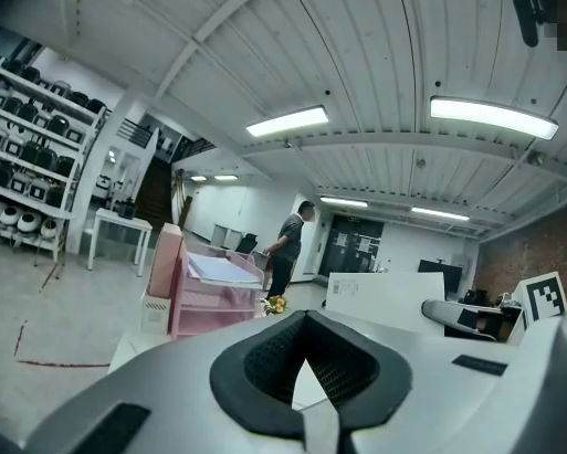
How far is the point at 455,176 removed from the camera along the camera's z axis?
1.776 meters

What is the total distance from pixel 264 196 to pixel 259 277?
4.055 meters

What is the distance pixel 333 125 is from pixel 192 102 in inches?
93.52

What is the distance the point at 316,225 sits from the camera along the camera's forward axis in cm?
473.1

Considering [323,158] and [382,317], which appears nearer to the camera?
[382,317]

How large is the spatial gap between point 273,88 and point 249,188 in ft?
10.608

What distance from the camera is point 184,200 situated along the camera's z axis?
4.608 m

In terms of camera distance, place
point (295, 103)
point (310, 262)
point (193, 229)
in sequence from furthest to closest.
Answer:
point (193, 229) > point (310, 262) > point (295, 103)

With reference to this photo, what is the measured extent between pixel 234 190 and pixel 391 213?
4.626 meters

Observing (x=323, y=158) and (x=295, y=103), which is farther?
(x=323, y=158)

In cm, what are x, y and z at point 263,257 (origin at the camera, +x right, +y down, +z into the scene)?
(-43.7, 67.0, 358.6)

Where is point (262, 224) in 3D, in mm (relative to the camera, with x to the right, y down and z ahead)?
(-534, -57, 4225)

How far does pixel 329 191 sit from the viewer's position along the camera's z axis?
4253 mm

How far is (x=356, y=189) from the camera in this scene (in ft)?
12.479

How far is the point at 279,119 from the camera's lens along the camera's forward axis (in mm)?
1757

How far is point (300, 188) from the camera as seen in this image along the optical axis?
3991 millimetres

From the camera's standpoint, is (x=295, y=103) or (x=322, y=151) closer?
(x=295, y=103)

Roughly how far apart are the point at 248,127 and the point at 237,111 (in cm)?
65.8

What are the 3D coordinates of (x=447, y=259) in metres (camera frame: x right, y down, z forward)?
(4.497, 0.896, 3.302)

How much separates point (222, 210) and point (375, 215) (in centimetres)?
465.3

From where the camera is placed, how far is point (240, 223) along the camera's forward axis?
4.649m

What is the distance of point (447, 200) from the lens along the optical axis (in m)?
2.486

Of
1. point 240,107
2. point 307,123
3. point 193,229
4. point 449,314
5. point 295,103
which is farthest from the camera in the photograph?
point 193,229
